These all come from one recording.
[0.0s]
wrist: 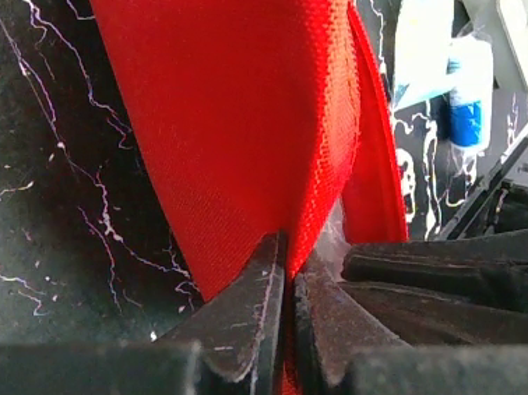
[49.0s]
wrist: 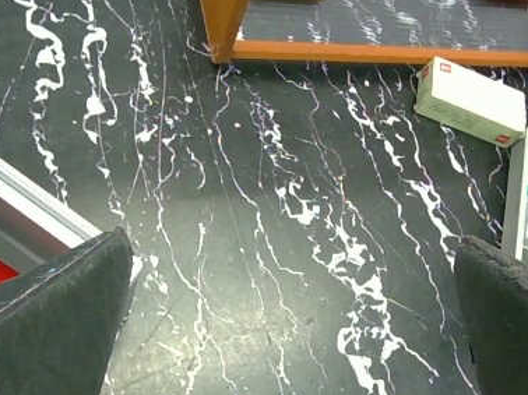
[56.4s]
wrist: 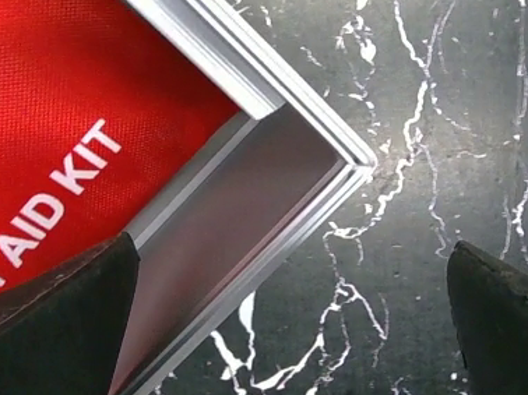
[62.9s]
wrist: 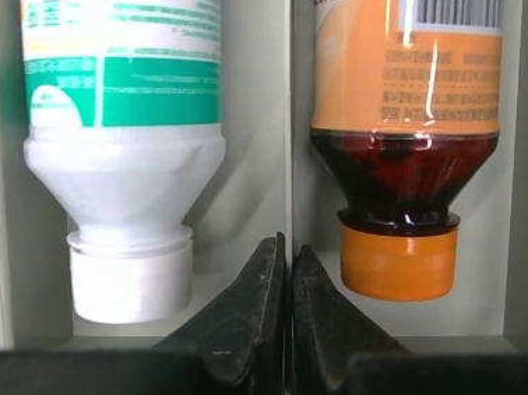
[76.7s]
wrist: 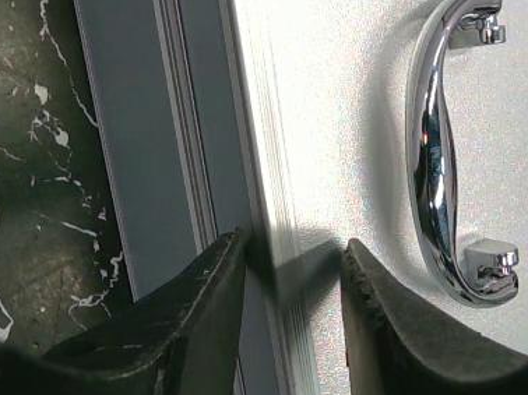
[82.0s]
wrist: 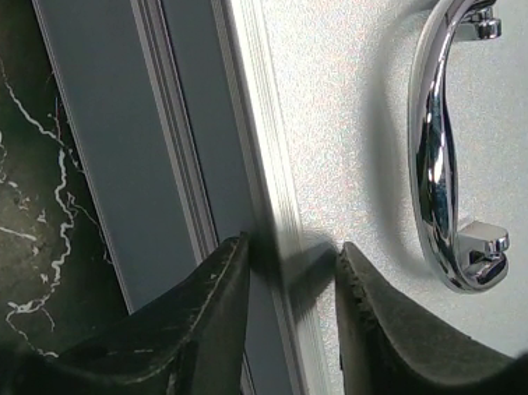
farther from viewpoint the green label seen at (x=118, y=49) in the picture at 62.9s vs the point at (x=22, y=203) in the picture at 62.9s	the point at (x=22, y=203) in the picture at 62.9s
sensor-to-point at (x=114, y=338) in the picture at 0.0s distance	24 cm
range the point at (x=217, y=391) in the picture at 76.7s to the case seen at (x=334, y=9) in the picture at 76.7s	9 cm
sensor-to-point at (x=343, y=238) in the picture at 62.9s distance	13 cm
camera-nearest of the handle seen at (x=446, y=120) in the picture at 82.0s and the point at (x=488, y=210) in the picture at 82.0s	the handle seen at (x=446, y=120) in the picture at 82.0s
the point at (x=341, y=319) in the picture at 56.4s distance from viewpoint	26 cm
